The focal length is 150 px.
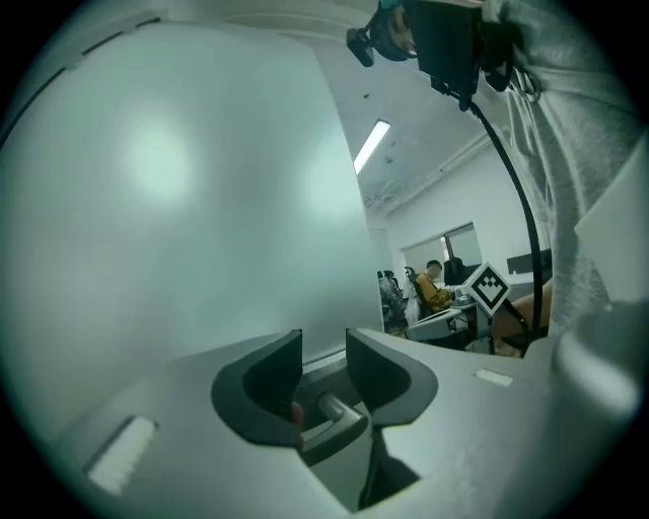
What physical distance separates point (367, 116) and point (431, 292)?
8.051ft

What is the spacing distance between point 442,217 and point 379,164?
1692 millimetres

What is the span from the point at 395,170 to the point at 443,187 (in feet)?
3.60

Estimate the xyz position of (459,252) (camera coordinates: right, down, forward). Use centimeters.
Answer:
(258.2, -2.0, 235.4)

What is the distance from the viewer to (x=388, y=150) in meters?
2.20

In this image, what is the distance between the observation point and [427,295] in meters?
1.58

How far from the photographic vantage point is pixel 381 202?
3.76 meters

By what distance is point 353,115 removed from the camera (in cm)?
162.7

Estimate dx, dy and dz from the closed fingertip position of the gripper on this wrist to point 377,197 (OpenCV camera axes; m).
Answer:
(1.314, -1.482, 3.460)

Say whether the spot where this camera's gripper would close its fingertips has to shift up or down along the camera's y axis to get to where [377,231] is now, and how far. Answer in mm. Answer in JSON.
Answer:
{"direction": "up", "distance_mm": 647}

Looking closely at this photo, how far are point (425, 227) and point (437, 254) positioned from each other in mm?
679

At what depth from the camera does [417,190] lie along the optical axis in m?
2.99

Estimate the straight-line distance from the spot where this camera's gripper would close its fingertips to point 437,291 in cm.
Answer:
202.2

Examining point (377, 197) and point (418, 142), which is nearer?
point (418, 142)

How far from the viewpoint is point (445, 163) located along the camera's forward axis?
2199 millimetres

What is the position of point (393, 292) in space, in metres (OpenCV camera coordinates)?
(1.255, 0.702, 2.585)

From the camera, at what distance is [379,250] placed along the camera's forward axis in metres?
3.75

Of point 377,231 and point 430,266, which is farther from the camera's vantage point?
point 377,231

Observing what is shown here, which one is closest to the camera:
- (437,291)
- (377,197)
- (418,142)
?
(437,291)

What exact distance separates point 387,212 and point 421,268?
1.71 metres

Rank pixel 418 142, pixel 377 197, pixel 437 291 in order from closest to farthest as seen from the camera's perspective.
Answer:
1. pixel 437 291
2. pixel 418 142
3. pixel 377 197

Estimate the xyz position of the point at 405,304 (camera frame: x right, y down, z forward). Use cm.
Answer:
(141.9, 89.9, 244.0)

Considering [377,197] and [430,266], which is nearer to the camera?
[430,266]

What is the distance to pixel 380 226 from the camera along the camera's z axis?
12.858 feet

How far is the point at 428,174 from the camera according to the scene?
260.6 centimetres

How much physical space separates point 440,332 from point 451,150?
3.33 meters
